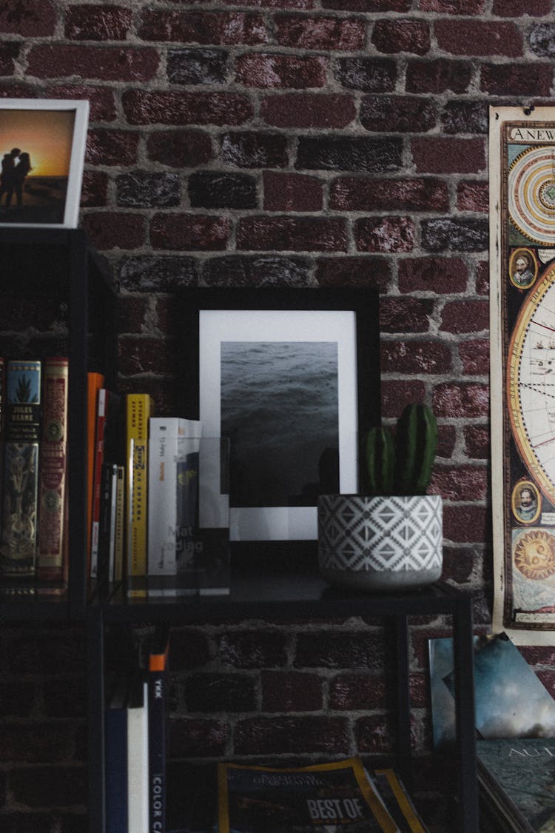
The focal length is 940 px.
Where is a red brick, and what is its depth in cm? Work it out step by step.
Pixel: (92, 62)
Edges: (29, 61), (157, 64)
Size in the image = sqrt((157 - 29)^2 + (64 - 61)^2) = 128 px
Physical size ≈ 17.7 cm
Distance = focal length * physical size / size in the image = 940 * 17.7 / 128 = 130.0 cm
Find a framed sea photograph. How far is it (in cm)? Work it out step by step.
Pixel: (283, 395)
Edges: (275, 288), (290, 538)
Size in the image = sqrt((290 - 275)^2 + (538 - 288)^2) = 250 px
Physical size ≈ 34.3 cm
Distance = focal length * physical size / size in the image = 940 * 34.3 / 250 = 129.0 cm
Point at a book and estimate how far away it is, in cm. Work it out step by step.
Pixel: (53, 474)
Edges: (53, 585), (57, 357)
Size in the image = sqrt((57 - 53)^2 + (585 - 357)^2) = 228 px
Physical size ≈ 26.2 cm
Distance = focal length * physical size / size in the image = 940 * 26.2 / 228 = 108.0 cm
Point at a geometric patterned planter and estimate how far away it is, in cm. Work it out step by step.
Pixel: (379, 540)
Edges: (318, 540), (442, 541)
Size in the image = sqrt((442 - 318)^2 + (541 - 540)^2) = 124 px
Physical size ≈ 14.0 cm
Distance = focal length * physical size / size in the image = 940 * 14.0 / 124 = 106.1 cm
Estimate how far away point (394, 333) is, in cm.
132.2
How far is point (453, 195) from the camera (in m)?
1.336
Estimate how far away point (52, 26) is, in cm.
129.8
